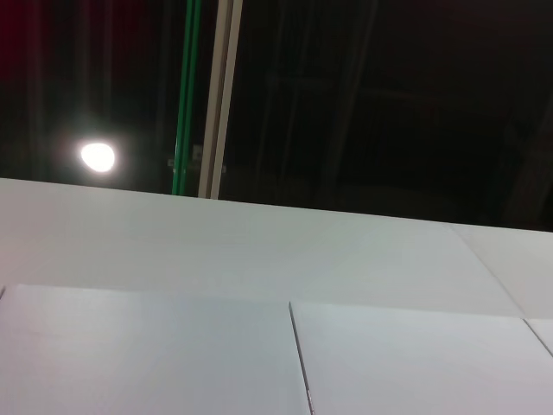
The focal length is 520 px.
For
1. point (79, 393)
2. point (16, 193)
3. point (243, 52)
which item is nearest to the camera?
point (79, 393)

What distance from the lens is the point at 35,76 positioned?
2119mm

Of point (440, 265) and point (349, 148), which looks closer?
point (440, 265)

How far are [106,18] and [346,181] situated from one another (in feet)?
4.126

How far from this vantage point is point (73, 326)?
67.1 cm

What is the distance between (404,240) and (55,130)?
1.715 m

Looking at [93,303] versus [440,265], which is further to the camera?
[440,265]

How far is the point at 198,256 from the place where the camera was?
887 mm

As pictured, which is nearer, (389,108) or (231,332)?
(231,332)

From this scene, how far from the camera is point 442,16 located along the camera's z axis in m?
2.213

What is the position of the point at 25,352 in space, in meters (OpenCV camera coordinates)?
(-0.299, 0.167, 0.614)

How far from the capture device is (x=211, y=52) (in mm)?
2150

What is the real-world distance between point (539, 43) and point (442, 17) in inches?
18.89

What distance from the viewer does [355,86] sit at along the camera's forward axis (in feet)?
7.540

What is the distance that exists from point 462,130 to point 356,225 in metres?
1.568

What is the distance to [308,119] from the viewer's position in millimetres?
2343

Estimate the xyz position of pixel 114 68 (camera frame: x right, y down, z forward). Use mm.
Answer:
(-683, -570, 2145)

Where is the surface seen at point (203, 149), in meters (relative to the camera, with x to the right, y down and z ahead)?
(-0.354, -0.268, 2.345)

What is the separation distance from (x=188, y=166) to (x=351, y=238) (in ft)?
4.822

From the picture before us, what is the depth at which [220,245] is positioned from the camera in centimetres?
93.7

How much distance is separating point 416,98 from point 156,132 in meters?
1.163

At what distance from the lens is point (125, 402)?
57.1 cm

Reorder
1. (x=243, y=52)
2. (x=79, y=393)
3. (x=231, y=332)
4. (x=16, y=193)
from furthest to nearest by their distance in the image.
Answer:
(x=243, y=52), (x=16, y=193), (x=231, y=332), (x=79, y=393)
